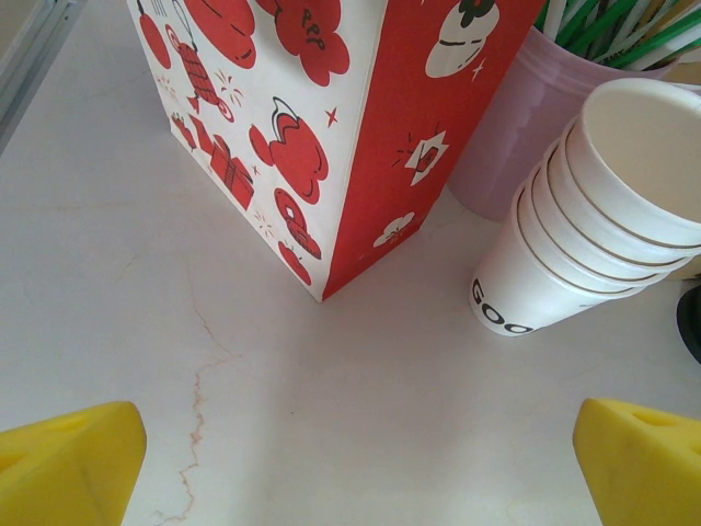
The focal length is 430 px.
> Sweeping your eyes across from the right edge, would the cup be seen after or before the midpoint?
Before.
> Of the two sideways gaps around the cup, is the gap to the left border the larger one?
Yes.
